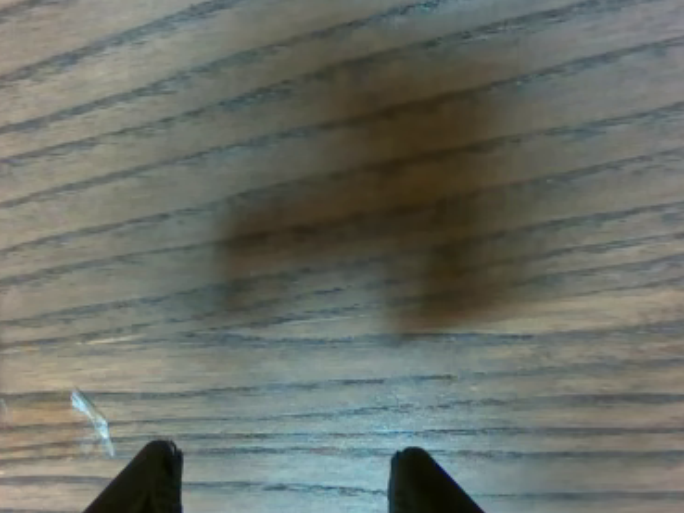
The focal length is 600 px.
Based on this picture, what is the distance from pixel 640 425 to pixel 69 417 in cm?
11.8

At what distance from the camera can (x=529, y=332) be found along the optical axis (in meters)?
0.12

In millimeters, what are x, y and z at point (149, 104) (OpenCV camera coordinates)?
(-35, -28, 107)

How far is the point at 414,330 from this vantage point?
0.12 m

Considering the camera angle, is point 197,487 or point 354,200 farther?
point 197,487

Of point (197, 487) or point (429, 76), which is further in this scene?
point (197, 487)

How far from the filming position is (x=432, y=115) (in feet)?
0.34

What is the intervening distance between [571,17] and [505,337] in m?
0.06

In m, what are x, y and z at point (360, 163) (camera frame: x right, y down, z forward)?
(0.003, -0.017, 0.108)

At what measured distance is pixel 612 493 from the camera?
0.406 ft

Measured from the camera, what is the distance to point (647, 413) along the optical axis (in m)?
0.12

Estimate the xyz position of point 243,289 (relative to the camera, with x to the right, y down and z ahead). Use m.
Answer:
(-0.019, 0.006, 0.116)

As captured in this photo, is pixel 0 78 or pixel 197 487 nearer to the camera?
pixel 0 78

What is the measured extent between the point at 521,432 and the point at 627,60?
0.07 m

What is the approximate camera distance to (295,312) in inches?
4.61

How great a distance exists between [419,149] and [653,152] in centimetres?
3.9

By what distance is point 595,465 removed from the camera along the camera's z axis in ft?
0.40

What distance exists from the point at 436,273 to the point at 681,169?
0.146 ft

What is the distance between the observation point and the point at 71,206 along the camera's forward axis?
11.4 centimetres

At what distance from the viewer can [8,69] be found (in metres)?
0.11

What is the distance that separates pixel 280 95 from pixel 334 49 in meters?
0.01
